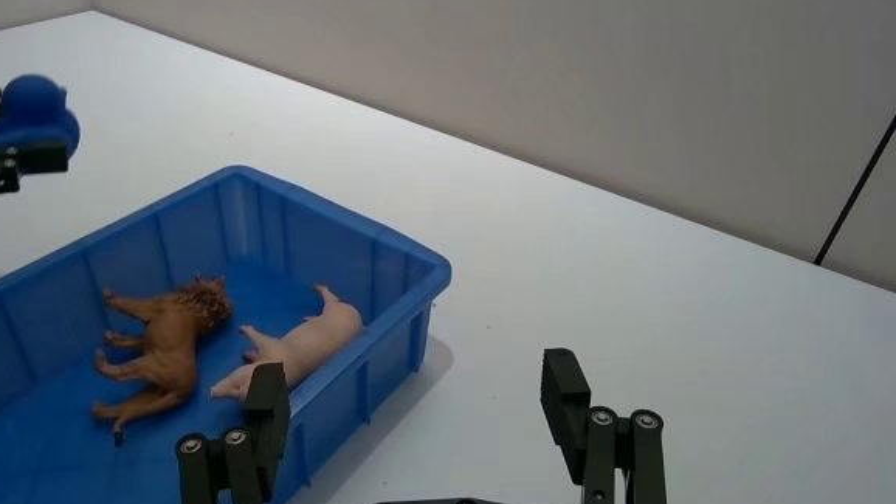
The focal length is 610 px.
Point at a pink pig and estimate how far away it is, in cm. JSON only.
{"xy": [323, 334], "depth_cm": 34.4}
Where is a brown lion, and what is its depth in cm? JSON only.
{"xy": [177, 317], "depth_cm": 34.9}
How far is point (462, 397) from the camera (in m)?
0.351
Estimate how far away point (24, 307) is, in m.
0.318
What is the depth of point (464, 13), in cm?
56.1
